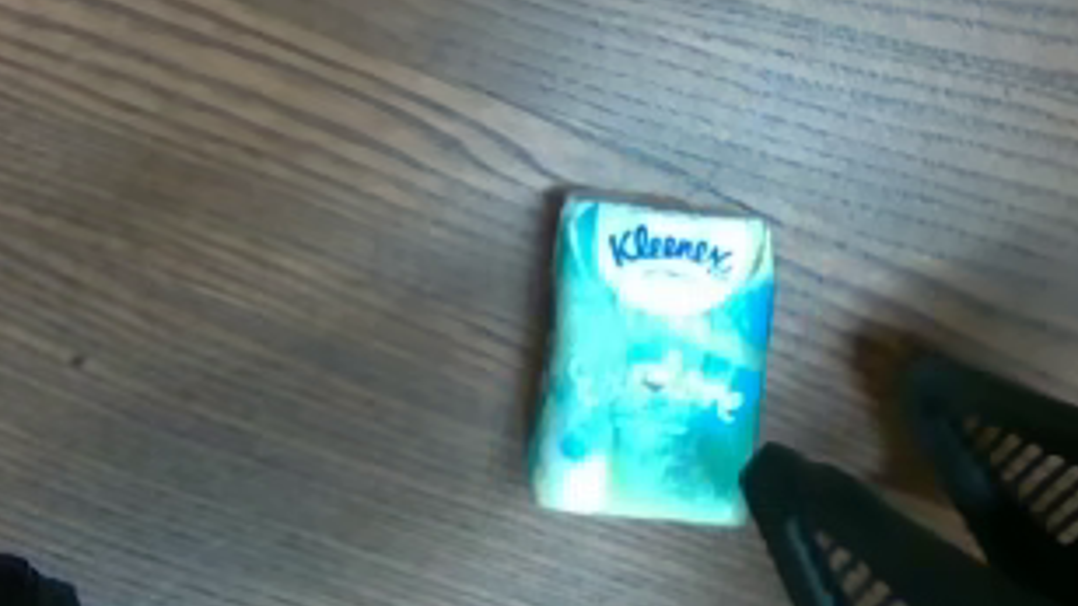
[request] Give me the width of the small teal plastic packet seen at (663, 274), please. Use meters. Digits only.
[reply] 0.050
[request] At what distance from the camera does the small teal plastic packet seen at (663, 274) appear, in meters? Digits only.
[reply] 0.269
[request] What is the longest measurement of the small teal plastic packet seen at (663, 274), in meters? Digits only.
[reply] 0.073
